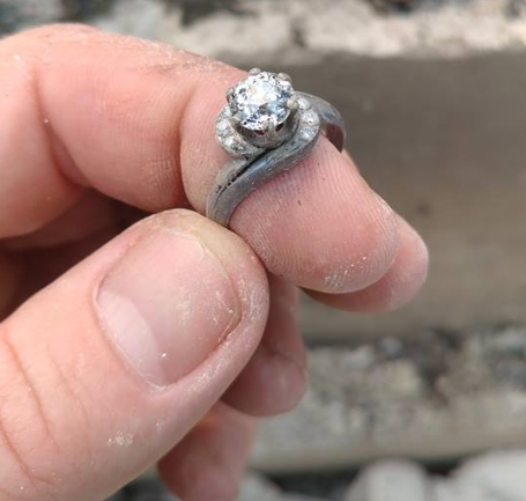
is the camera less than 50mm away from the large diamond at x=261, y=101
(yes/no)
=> no
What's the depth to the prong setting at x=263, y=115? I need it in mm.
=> ~120mm
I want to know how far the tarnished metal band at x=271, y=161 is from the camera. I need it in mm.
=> ~125mm
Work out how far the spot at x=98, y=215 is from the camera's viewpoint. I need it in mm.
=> ~175mm
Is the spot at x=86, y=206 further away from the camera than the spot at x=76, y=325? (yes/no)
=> yes
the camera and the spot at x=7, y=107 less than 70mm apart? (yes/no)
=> no
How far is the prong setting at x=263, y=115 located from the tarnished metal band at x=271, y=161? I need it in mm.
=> ~7mm
